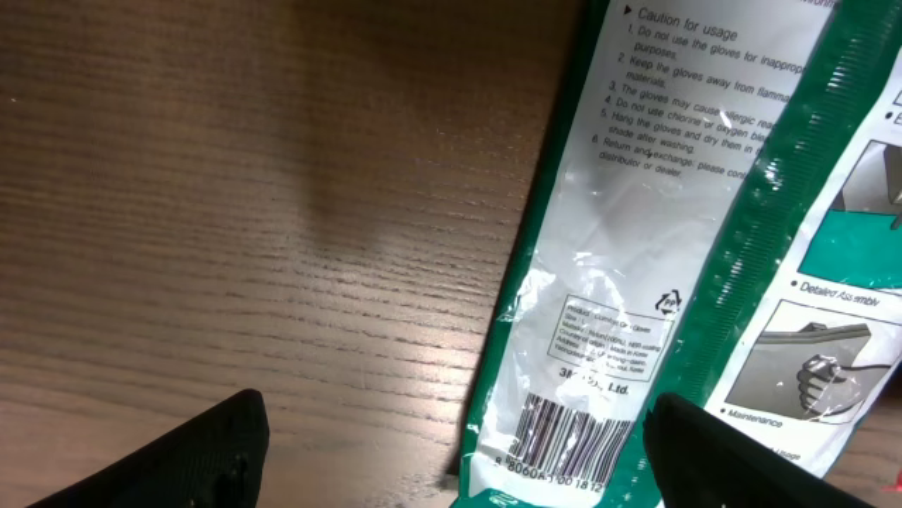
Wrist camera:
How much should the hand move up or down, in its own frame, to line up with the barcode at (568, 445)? down by 5.1 cm
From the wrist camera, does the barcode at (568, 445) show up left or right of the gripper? right
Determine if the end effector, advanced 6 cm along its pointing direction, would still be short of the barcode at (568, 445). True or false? false
